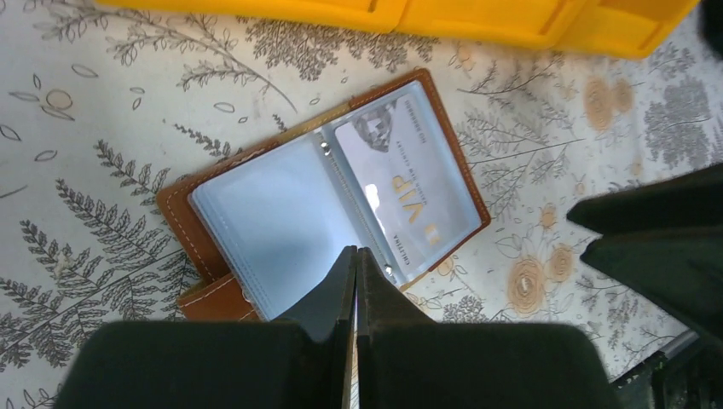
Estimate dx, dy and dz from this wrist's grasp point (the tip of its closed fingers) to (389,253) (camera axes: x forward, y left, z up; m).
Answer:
(0.041, -0.016, -0.005)

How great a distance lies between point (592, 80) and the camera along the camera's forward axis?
30.3 centimetres

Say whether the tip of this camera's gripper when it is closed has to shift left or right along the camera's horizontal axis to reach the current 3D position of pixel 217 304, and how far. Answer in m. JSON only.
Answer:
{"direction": "left", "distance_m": 0.057}

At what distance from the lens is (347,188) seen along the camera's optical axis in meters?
0.179

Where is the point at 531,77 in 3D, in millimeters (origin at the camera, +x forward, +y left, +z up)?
(265, -122, 95)

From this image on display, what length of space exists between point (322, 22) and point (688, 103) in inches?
17.21

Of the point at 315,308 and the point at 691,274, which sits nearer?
the point at 315,308

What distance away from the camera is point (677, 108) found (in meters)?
0.377

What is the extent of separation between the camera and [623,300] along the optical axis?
319 millimetres

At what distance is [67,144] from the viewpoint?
0.135 m

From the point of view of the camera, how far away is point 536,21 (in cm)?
20.9

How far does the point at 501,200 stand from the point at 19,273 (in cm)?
24.7

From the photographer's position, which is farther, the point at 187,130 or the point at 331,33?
the point at 331,33

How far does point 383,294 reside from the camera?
0.095m

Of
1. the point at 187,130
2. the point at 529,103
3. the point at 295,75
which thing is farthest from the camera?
the point at 529,103

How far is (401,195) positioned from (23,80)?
160 millimetres

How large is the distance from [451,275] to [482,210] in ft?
0.147

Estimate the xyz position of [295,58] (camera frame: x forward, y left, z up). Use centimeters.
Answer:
(17.9, 3.3, 7.4)

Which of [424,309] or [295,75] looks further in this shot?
[424,309]

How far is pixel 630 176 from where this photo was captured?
0.329 meters

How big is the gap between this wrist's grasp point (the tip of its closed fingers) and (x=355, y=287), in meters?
0.045

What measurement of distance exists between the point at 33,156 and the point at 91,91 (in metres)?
0.031

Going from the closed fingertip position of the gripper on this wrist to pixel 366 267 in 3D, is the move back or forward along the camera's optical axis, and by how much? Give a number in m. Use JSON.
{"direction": "back", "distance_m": 0.032}

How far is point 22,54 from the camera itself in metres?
0.130

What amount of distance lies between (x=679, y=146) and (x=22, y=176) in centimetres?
51.6

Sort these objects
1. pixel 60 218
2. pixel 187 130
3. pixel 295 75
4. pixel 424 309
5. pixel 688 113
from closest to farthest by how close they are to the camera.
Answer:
pixel 60 218 → pixel 187 130 → pixel 295 75 → pixel 424 309 → pixel 688 113

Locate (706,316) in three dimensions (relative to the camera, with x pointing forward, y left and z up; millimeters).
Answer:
(151, -142, -45)
